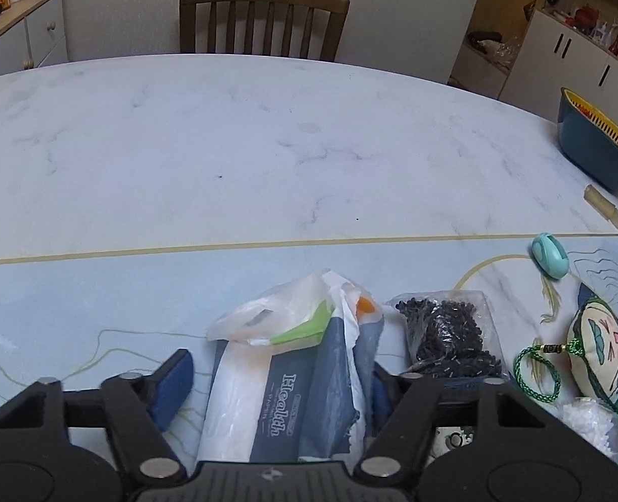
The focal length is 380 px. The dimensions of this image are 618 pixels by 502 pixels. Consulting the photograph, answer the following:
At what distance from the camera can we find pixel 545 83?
1.920 metres

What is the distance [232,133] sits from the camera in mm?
291

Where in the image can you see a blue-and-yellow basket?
[597, 143]

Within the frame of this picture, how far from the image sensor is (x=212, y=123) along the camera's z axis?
0.974ft

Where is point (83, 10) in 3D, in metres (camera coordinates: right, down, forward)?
(-0.591, -0.676, 0.738)

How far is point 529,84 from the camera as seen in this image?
2.059 metres

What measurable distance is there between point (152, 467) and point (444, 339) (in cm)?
15.4

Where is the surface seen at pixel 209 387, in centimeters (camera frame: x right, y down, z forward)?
(-4.4, 6.1, 15.7)

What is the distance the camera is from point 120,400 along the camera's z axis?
79 millimetres

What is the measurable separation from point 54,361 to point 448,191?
30.4cm

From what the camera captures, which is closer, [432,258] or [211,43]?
[432,258]

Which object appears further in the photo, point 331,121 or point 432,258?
point 331,121

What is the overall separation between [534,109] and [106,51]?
2449 mm

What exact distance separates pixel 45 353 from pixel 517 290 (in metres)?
0.297

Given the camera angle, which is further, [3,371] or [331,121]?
[331,121]

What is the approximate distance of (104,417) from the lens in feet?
0.251

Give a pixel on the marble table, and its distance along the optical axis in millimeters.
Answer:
[175, 148], 266 millimeters

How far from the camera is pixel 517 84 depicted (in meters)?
2.162

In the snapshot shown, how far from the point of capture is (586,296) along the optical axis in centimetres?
26.0
